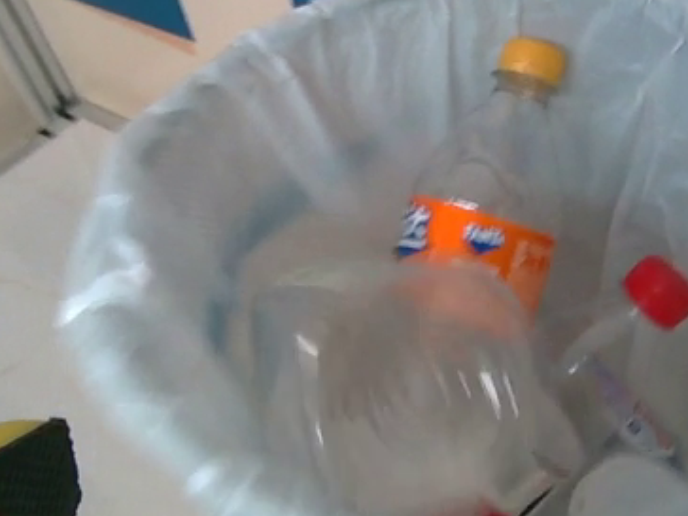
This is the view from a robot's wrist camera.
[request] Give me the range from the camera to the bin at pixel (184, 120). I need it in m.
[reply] About 0.296 meters
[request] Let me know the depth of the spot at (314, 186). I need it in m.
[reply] About 0.359 meters
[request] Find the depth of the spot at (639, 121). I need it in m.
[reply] About 0.325 meters
